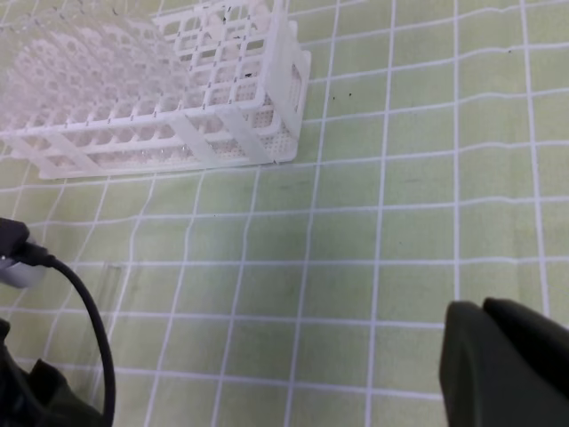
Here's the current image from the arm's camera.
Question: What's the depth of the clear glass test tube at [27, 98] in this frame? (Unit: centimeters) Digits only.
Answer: 44.4

